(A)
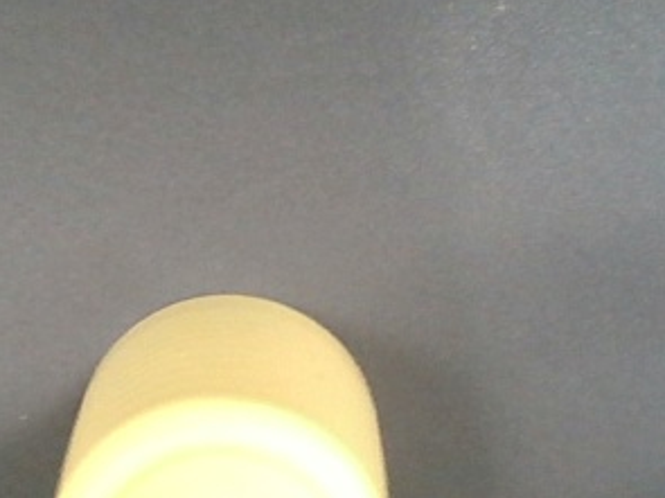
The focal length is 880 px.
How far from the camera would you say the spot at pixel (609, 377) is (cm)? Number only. 23.1
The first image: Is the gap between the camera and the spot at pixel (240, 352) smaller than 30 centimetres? yes
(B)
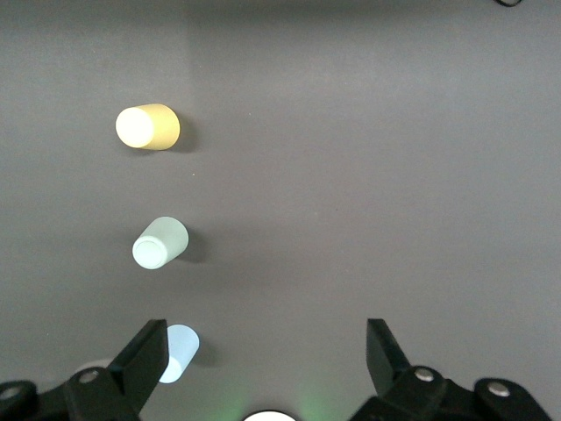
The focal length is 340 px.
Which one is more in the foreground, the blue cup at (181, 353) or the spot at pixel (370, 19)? spot at pixel (370, 19)
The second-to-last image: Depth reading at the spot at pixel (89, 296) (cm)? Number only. 20.9
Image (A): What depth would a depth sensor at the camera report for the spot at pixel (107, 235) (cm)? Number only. 21.0
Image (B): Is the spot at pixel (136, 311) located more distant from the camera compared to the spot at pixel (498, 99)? yes
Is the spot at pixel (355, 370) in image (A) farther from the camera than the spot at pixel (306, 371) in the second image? no
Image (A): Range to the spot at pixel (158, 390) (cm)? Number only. 14.9
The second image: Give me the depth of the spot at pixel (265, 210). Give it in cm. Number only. 60.1
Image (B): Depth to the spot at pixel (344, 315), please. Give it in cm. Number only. 65.1
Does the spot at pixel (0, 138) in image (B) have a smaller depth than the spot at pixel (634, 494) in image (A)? no
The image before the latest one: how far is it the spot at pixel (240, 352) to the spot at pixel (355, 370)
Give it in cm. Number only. 4.4
